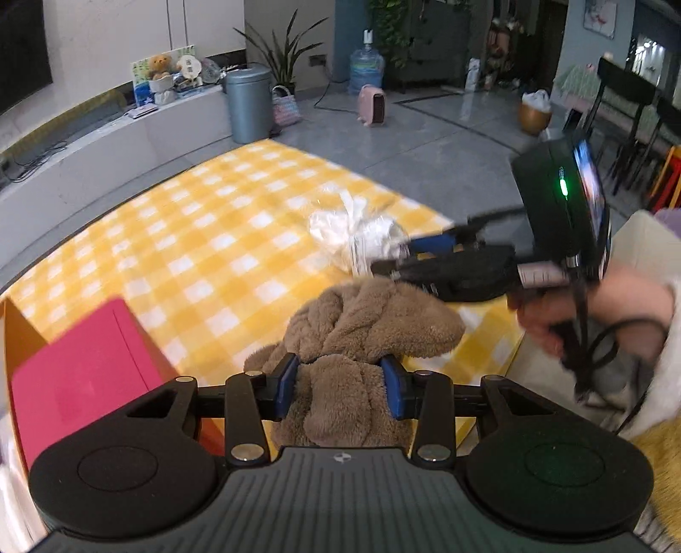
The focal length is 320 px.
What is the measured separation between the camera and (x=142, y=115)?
1.18m

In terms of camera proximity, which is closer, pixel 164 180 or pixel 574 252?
pixel 574 252

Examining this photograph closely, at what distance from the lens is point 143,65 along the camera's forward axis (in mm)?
1121

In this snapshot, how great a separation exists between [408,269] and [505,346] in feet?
0.53

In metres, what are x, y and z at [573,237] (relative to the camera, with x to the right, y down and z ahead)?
(0.113, -0.023, 0.124)

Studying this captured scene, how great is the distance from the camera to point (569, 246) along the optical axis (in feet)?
0.42

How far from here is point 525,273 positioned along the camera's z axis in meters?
0.16

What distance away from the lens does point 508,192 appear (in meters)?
1.28

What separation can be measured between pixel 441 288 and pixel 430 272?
0.041 feet

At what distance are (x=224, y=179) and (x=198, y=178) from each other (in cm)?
5.2

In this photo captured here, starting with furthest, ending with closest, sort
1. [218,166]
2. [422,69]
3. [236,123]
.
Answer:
[422,69] > [236,123] > [218,166]

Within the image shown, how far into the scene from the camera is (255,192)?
1.457 ft

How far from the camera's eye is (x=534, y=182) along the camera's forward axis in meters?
0.13

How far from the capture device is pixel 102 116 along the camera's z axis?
1161 millimetres

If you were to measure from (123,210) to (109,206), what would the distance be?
1041mm

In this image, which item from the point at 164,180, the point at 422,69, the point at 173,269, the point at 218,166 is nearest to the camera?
the point at 173,269

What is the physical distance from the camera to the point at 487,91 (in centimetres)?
298.6

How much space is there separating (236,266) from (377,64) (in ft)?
7.75

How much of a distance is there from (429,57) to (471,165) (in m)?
1.62

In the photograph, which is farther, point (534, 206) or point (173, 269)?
point (173, 269)

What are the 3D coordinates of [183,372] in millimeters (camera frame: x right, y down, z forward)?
(-145, 81, 258)

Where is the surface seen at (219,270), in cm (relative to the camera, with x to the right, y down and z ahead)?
(-13.9, -1.5, 34.5)

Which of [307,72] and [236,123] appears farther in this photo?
[307,72]
